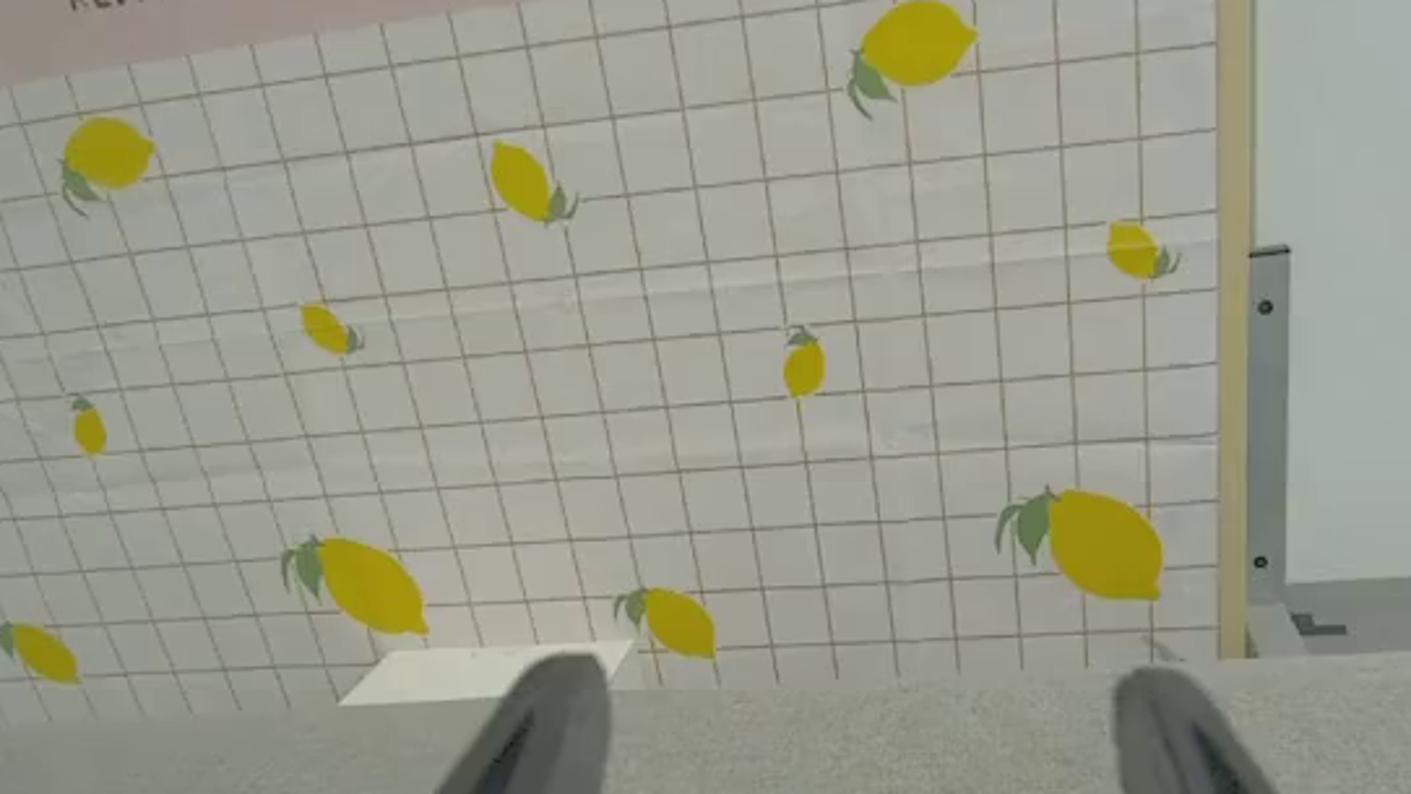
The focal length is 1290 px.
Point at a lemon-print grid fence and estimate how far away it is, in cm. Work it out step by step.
Position in the image: (566, 446)
Edge pixels: (406, 21), (487, 641)
Span in the image = sqrt((487 - 406)**2 + (641 - 21)**2) = 625 px
True span ~ 46.6 cm
Depth = focal length * true span / span in the image = 1290 * 46.6 / 625 = 96.2 cm
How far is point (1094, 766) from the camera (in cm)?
38.2
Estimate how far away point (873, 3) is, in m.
0.81
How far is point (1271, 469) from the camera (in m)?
1.07
